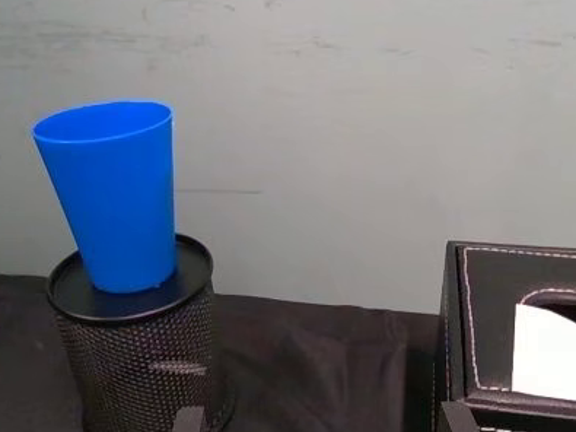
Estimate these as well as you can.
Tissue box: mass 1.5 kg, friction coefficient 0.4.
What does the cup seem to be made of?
The cup seems to be made of plastic.

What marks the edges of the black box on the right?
A line of pale stitching runs along its edges.

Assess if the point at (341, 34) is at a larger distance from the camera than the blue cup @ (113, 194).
Yes

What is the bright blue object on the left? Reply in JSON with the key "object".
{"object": "cup"}

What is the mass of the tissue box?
The tissue box has a mass of 1.5 kg.

